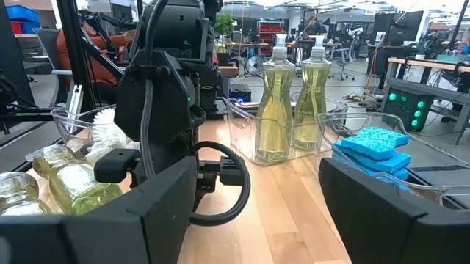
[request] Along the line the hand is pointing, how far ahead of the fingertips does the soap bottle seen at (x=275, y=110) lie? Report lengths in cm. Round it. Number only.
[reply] 37
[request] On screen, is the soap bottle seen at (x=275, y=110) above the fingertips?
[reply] yes
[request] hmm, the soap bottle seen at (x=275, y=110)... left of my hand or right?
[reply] right
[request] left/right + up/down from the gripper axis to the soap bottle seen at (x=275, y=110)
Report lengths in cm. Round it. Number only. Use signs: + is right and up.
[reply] 7, -7
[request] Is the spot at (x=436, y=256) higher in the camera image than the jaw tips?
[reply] no
